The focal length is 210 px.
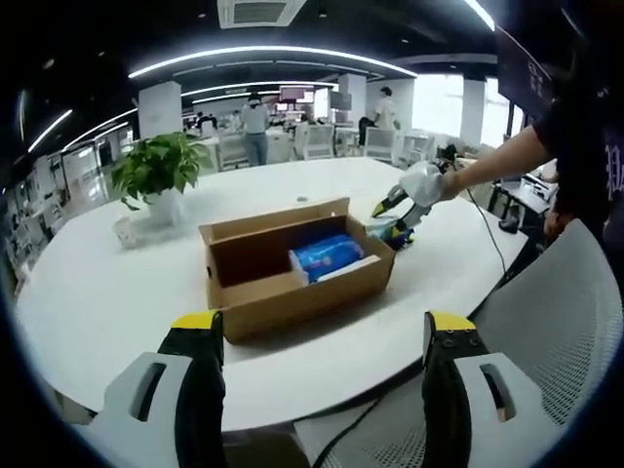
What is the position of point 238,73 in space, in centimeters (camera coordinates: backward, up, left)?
(-455.6, 461.7, 244.2)

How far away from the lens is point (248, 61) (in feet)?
12.56

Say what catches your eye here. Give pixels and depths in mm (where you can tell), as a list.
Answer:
- white round table (97,292)
- open cardboard shoe box (292,269)
- grey mesh chair (546,331)
- potted green plant (156,171): 442 mm
- blue soft pack (327,251): 369 mm
- black cable (492,238)

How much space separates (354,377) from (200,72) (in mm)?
6494

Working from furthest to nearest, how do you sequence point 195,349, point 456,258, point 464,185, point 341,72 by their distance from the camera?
1. point 341,72
2. point 456,258
3. point 464,185
4. point 195,349

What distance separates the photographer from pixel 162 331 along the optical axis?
0.827 feet

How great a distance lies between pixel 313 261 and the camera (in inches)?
13.78

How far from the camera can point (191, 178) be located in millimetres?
538

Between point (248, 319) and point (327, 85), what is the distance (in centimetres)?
748.4

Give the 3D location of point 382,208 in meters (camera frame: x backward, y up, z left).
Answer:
(-0.449, 0.045, -0.140)

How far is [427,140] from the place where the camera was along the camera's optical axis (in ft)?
11.92

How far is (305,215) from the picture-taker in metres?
0.57

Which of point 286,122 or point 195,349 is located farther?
point 286,122

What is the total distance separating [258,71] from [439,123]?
547.7 centimetres

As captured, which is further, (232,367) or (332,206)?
(332,206)

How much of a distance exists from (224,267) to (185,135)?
0.49 meters

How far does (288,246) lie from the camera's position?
1.325 feet

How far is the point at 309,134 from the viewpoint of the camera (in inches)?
108.80
